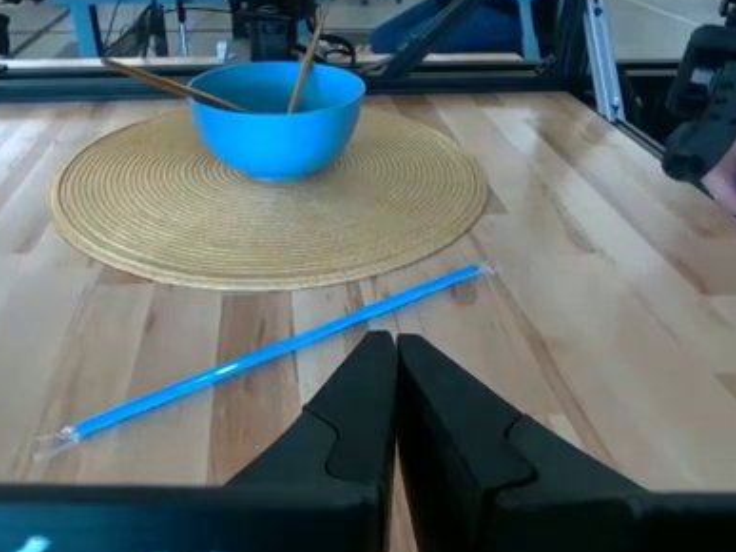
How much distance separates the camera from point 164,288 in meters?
0.376

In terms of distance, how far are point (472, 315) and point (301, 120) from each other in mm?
193

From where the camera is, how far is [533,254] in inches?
16.89

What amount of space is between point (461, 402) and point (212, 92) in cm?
51.4

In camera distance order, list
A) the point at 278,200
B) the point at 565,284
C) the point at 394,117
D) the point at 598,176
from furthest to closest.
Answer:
the point at 394,117, the point at 598,176, the point at 278,200, the point at 565,284

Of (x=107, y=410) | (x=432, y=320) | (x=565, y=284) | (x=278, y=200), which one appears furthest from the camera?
(x=278, y=200)

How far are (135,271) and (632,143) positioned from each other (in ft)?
1.590

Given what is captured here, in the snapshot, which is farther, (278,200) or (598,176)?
(598,176)

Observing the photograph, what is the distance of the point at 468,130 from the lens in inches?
24.62

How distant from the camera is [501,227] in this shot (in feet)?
1.504

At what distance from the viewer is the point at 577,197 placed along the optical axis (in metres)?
0.504

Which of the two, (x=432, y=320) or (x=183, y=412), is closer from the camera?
(x=183, y=412)

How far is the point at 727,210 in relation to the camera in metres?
0.496

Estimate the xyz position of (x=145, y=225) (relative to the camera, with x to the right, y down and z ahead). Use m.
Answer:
(-0.160, -0.036, 0.436)

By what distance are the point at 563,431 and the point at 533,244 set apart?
17.5 cm

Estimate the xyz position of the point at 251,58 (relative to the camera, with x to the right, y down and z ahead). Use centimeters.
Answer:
(-13.0, -24.3, 67.7)

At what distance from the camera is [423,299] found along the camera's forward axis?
37.7 cm

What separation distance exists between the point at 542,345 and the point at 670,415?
71 millimetres

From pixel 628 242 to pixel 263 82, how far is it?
348 mm

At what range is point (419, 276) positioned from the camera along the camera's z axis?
15.69 inches

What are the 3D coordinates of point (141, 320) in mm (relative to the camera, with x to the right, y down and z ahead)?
(-129, 25, 348)

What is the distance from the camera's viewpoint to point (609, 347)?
0.347 metres

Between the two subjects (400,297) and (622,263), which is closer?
(400,297)
